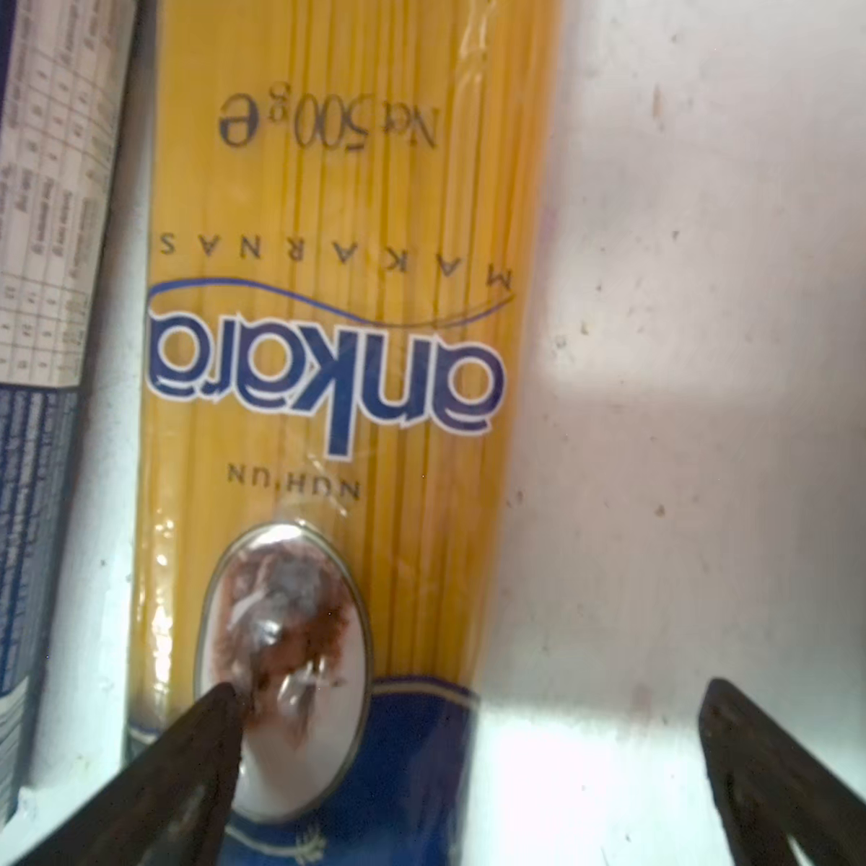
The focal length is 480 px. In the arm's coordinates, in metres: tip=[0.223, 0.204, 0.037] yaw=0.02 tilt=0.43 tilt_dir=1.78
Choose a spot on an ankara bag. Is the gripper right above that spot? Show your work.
Ankara bag: at (338, 300)
Where the gripper would land: (460, 688)
Offset right in the picture ≈ -0.024 m
Offset up in the picture ≈ 0.074 m
Picture right, in the arm's axes = (cos(yaw), sin(yaw)) = (cos(0.02), sin(0.02)) = (1.000, 0.020)
Picture up, in the arm's axes = (-sin(yaw), cos(yaw)) = (-0.020, 1.000)
Move = offset right × picture right + offset up × picture up = -0.024 × (1.000, 0.020) + 0.074 × (-0.020, 1.000) = (-0.025, 0.074) m
New position = tip + move = (0.223, 0.204) + (-0.025, 0.074) = (0.198, 0.278) m
Distance to move = √((-0.025)² + 0.074²) = 0.078 m
Lined up (within 0.02 m)? 0.078 ≥ 0.02, so no
